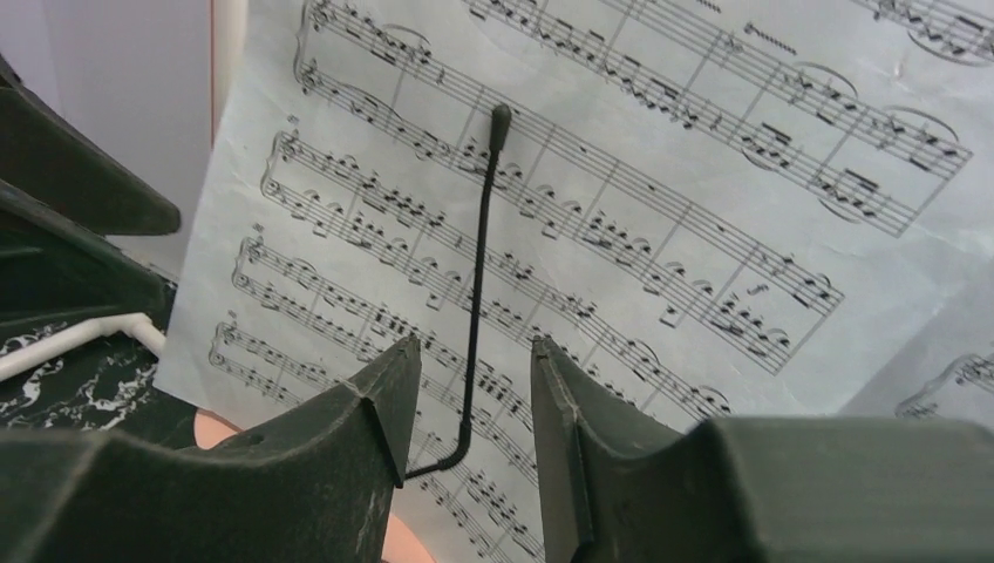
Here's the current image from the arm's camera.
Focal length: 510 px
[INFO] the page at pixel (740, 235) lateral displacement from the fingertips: Right 8 centimetres
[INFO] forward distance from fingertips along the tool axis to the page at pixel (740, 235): 2 centimetres
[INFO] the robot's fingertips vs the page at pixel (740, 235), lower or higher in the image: Lower
